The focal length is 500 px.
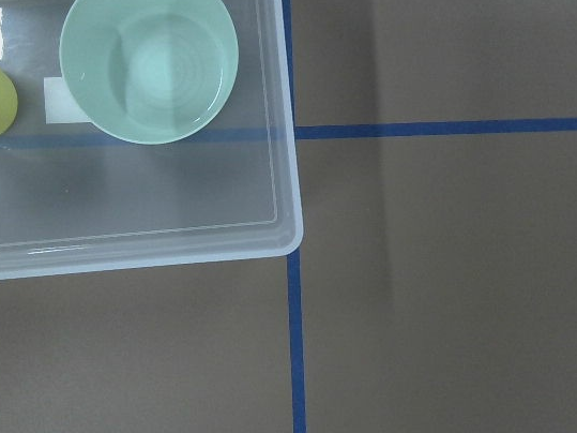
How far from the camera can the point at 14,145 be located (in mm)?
384

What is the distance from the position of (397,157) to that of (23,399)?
0.347 metres

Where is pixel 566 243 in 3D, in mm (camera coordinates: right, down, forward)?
(218, 21, 387)

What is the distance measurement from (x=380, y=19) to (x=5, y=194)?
0.317 metres

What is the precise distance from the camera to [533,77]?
38.5 centimetres

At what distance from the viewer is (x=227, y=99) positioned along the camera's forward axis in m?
0.349

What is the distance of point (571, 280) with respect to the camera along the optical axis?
15.26 inches

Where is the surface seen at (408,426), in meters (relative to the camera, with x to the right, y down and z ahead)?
(0.095, 0.165, 0.388)

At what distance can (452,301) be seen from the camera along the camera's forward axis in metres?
0.387

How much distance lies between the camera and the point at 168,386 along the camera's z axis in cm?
38.6

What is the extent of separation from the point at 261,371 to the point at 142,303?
0.106 metres

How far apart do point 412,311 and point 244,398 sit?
0.148 m

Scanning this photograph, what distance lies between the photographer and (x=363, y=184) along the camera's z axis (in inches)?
15.19

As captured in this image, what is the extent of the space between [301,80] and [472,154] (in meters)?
0.144

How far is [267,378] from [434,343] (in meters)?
0.134

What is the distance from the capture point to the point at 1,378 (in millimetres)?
385

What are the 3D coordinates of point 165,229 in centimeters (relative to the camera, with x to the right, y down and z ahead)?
(-9.5, 1.0, 38.5)

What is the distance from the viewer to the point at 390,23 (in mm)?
384
